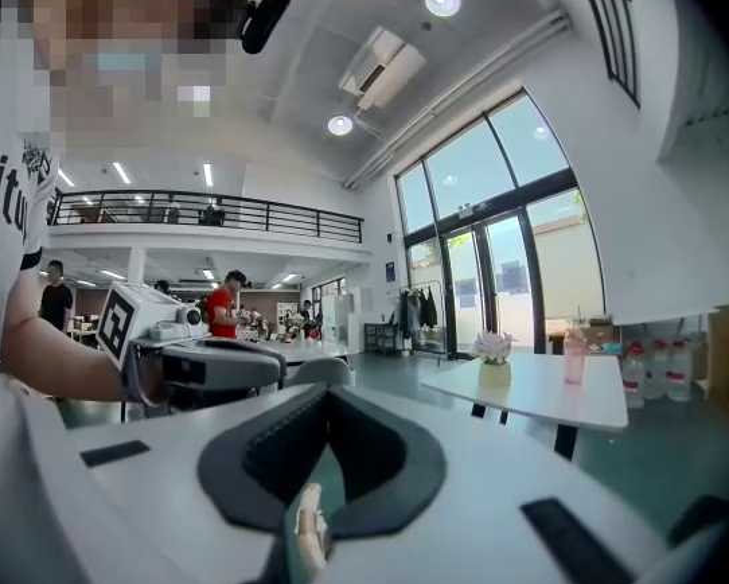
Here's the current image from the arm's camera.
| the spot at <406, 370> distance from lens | 3.43m. |
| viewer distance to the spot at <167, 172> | 3.37m. |
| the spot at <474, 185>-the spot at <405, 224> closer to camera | The spot at <474, 185>. |
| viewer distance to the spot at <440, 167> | 3.87m. |
